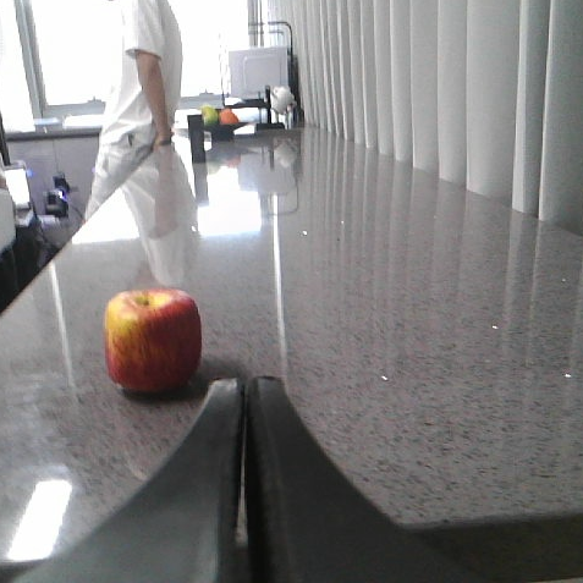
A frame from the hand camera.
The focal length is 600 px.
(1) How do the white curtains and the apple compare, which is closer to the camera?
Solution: the apple
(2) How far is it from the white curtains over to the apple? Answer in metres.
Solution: approximately 0.697 m
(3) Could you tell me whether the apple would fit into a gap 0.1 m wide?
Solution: yep
